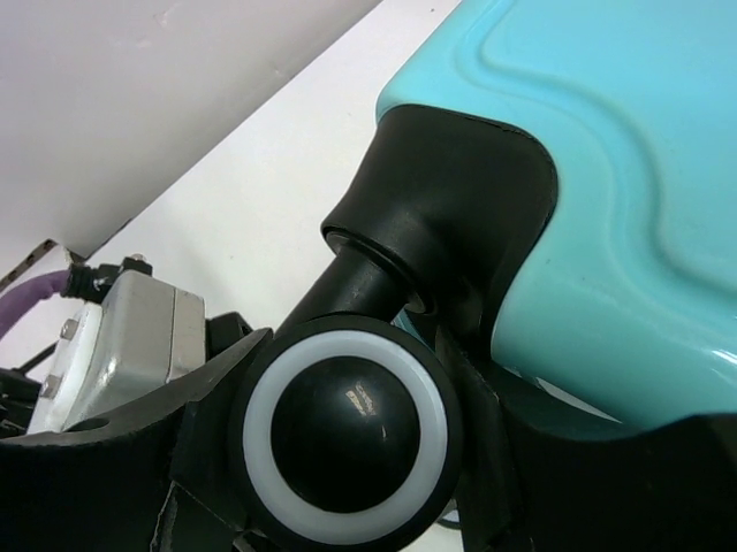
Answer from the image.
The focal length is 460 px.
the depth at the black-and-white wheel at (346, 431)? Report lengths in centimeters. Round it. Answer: 9
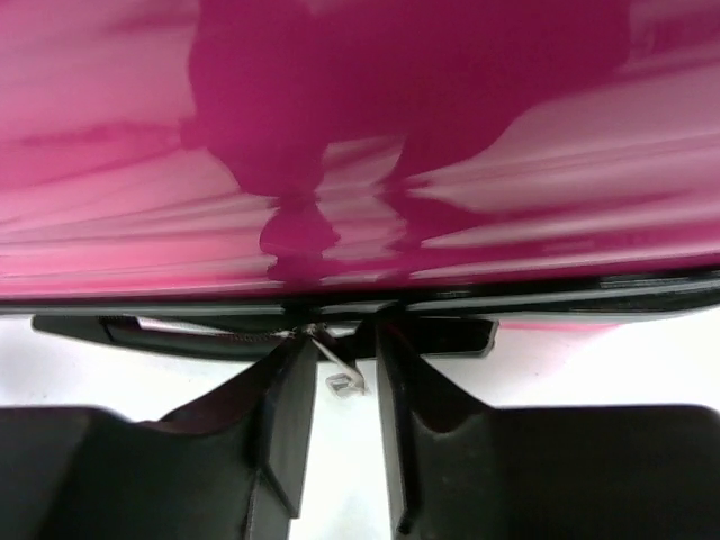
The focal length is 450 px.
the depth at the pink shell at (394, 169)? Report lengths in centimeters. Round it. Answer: 7
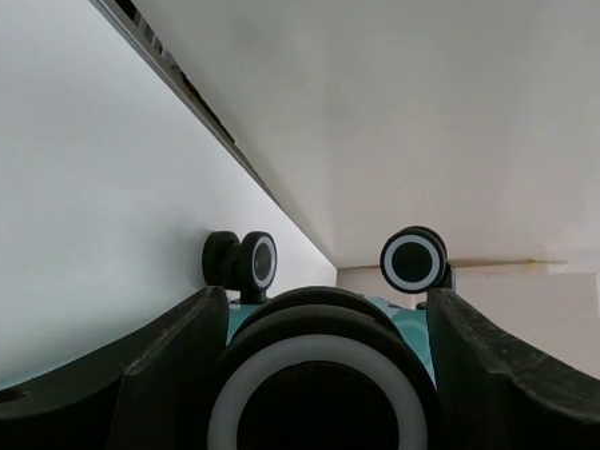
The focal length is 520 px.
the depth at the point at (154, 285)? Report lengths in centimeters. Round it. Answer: 39
